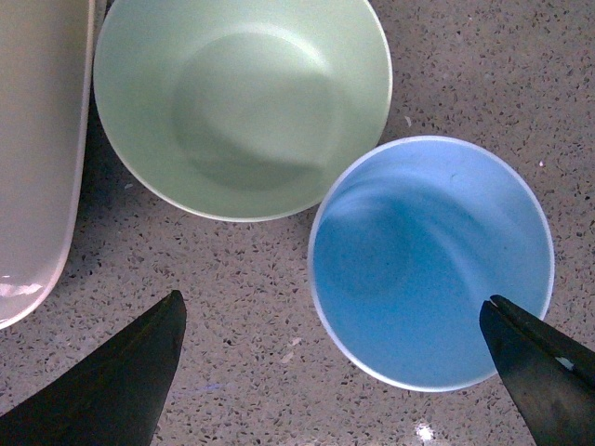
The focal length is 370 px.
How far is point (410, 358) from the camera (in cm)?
12.1
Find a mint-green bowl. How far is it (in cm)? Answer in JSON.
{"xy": [238, 104], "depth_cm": 18.9}
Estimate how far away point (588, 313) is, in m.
0.20
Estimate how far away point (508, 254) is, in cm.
12.7
